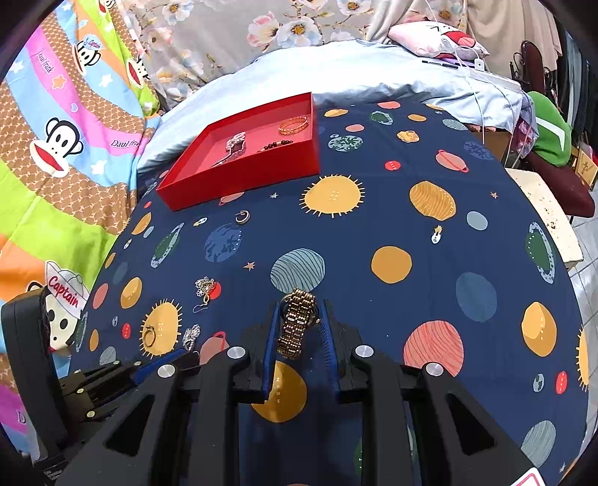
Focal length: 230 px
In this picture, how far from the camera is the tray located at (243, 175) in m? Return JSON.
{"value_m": 0.275}
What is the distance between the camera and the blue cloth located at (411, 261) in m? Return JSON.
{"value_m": 0.176}
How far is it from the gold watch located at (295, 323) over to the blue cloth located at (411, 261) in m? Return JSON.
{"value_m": 0.111}
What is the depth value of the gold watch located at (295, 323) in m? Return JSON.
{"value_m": 0.126}
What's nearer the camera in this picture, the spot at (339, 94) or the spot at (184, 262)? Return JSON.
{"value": "spot at (184, 262)"}
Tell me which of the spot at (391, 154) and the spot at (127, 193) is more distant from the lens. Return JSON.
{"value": "spot at (127, 193)"}
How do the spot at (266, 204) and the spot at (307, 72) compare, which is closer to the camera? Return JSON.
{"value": "spot at (266, 204)"}
